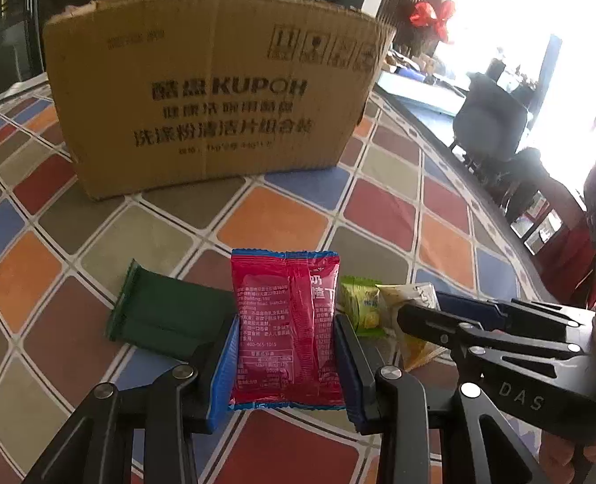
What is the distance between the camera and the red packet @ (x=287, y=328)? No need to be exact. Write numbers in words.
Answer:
four inches
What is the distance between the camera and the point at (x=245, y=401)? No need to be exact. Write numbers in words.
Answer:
four inches
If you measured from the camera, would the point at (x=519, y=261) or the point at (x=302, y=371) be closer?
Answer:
the point at (x=302, y=371)
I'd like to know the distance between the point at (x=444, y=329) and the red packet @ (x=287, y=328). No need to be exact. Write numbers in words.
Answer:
three inches
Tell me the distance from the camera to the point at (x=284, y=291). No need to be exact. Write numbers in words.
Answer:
five inches
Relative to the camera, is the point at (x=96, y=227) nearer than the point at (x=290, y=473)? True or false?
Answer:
false
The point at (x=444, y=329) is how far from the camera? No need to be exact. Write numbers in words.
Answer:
five inches
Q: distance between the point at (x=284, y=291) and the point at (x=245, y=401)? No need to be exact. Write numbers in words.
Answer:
two inches
